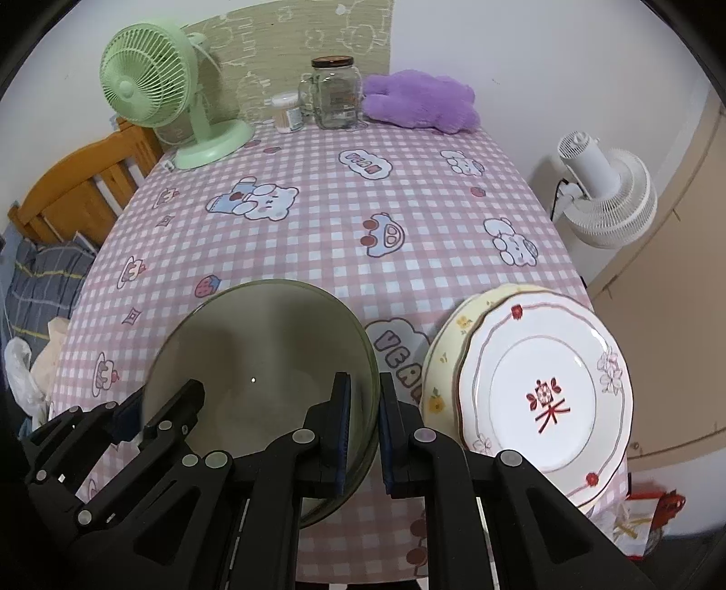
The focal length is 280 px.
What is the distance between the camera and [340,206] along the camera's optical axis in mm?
313

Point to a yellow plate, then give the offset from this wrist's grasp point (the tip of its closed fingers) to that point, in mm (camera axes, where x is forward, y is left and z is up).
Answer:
(447, 349), offset (54, -58, 10)

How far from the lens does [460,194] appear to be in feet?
1.084

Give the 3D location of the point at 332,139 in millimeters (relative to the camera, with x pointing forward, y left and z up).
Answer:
(403, 47, 287)

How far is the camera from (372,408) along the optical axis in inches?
3.95

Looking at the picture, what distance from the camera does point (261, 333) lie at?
0.489ft

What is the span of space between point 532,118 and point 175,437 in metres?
0.794

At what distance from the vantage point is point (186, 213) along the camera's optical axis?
321 millimetres

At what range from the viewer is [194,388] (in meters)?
0.132

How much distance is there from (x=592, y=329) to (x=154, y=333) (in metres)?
0.416

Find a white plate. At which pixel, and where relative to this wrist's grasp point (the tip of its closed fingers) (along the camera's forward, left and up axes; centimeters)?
[544, 390], offset (5.1, -14.4, -2.6)

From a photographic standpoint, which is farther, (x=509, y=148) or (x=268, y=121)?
(x=509, y=148)

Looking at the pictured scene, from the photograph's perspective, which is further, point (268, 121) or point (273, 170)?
point (268, 121)

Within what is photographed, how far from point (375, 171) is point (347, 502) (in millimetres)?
378

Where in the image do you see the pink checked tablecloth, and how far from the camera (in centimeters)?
(327, 226), 29.6 centimeters

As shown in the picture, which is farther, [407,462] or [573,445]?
[573,445]

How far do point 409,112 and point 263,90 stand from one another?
0.300m

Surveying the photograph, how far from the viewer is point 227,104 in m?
0.422

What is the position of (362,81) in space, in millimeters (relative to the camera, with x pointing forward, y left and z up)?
(410, -3, 448)

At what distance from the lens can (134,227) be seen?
31.6 centimetres
